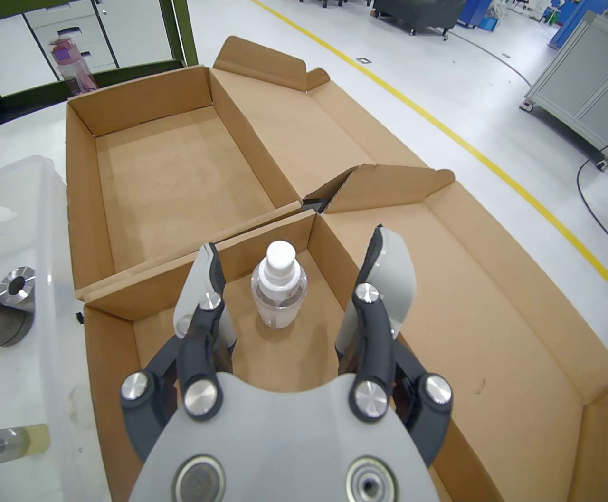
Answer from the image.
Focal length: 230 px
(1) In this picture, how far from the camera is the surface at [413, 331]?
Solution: The camera is 18 centimeters from the surface at [413, 331].
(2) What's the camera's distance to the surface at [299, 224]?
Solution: It's roughly 22 centimeters from the lens.
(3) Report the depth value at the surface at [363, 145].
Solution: 40 centimeters.
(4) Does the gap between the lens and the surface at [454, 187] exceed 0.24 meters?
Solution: yes
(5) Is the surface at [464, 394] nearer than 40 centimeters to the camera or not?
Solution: yes
